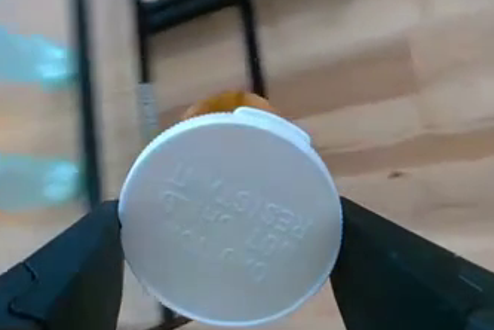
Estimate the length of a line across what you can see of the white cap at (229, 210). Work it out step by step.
Real size ≈ 4.4 cm
Opposite edges: (210, 115), (252, 325)
Apparent size = sqrt((252 - 210)^2 + (325 - 115)^2) = 214 px
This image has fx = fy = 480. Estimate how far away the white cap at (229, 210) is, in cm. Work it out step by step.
Distance from the camera = focal length * real size / apparent size = 480 * 4.4 / 214 = 9.9 cm
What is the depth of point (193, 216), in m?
0.098
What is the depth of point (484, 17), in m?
0.280
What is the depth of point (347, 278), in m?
0.090
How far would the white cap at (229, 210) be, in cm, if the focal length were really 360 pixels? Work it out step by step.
Distance from the camera = focal length * real size / apparent size = 360 * 4.4 / 214 = 7.4 cm
